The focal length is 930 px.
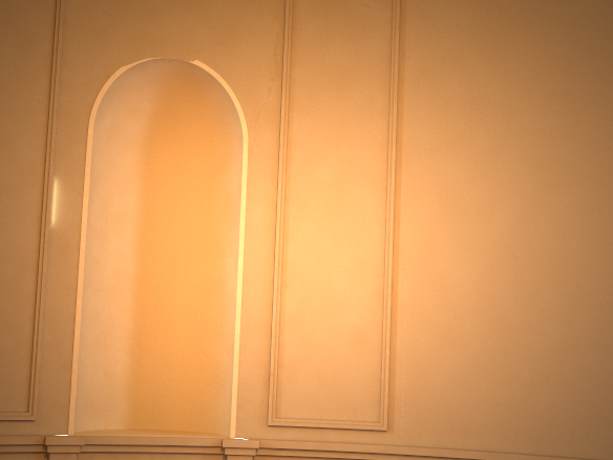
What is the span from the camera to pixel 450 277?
5501 millimetres

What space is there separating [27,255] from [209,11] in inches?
73.0

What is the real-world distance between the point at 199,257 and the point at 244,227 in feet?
1.53

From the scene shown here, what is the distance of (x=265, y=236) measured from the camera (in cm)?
562

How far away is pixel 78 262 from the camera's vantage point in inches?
209

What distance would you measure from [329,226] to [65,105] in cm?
170

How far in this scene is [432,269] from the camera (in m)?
5.53

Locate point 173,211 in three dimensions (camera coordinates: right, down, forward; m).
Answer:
(-0.85, -0.12, 5.98)

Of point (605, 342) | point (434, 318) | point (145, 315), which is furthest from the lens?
point (145, 315)

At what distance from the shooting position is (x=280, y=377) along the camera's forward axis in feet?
18.1

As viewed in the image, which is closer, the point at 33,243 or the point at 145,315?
the point at 33,243

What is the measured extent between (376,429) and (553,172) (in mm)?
1807

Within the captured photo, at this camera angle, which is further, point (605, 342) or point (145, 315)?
point (145, 315)

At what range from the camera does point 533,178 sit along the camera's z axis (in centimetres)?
544

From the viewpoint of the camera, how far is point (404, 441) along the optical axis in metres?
5.42

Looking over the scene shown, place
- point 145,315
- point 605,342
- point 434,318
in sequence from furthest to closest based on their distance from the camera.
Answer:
point 145,315 → point 434,318 → point 605,342

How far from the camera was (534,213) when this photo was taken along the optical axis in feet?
17.7

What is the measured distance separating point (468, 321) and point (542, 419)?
68 centimetres

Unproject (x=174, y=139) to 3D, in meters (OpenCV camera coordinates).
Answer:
(-0.85, -0.59, 6.03)

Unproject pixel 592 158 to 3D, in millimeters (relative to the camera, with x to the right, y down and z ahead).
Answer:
(1618, -405, 5314)

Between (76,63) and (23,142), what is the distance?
1.87ft

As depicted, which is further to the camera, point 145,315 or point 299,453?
point 145,315

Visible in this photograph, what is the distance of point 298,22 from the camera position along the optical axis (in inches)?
229
